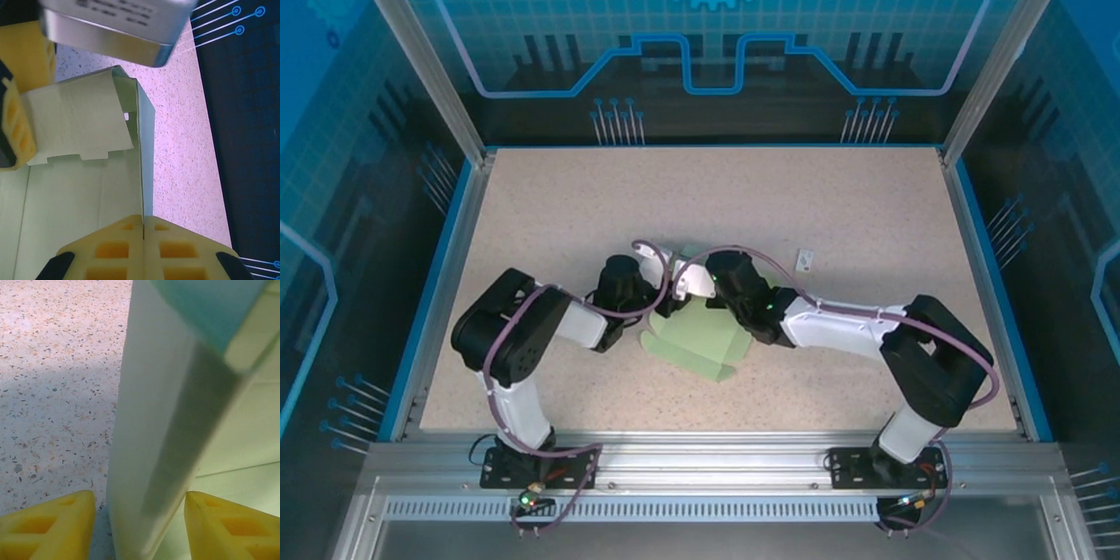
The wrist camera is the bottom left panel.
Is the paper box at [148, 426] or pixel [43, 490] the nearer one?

The paper box at [148, 426]

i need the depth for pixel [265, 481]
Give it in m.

About 0.157 metres

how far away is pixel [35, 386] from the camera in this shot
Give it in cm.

About 16.1 centimetres

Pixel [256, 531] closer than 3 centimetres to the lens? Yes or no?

No

